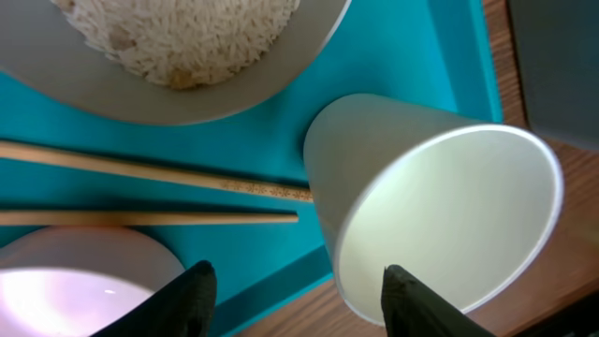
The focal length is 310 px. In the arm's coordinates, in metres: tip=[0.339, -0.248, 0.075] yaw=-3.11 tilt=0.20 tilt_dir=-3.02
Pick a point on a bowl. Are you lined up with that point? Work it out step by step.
Bowl: at (47, 56)
Where the gripper would land: (270, 171)
Gap right in the picture ≈ -0.070 m
Gap up in the picture ≈ 0.062 m
Picture right, in the arm's axes = (cos(yaw), sin(yaw)) = (cos(-3.11), sin(-3.11)) = (-1.000, -0.032)
Picture up, in the arm's axes = (-sin(yaw), cos(yaw)) = (0.032, -1.000)
Move = gap right × picture right + gap up × picture up = -0.070 × (-1.000, -0.032) + 0.062 × (0.032, -1.000) = (0.072, -0.060) m
Target = tip + move = (0.339, -0.248) + (0.072, -0.060) = (0.411, -0.308) m
Distance to move = √(0.072² + (-0.060)²) = 0.094 m
Lined up (within 0.02 m)? 0.094 ≥ 0.02, so no
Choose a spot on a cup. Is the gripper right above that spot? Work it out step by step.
Cup: at (437, 183)
Where the gripper would land: (270, 171)
Gap right in the picture ≈ 0.068 m
Gap up in the picture ≈ 0.011 m (as if seen from straight overhead; perspective puts the point's pixel below the landing spot)
Picture right, in the arm's axes = (cos(yaw), sin(yaw)) = (cos(-3.11), sin(-3.11)) = (-1.000, -0.032)
Picture up, in the arm's axes = (-sin(yaw), cos(yaw)) = (0.032, -1.000)
Move = gap right × picture right + gap up × picture up = 0.068 × (-1.000, -0.032) + 0.011 × (0.032, -1.000) = (-0.068, -0.013) m
Target = tip + move = (0.339, -0.248) + (-0.068, -0.013) = (0.271, -0.261) m
Distance to move = √((-0.068)² + (-0.013)²) = 0.069 m
Lined up (within 0.02 m)? 0.069 ≥ 0.02, so no
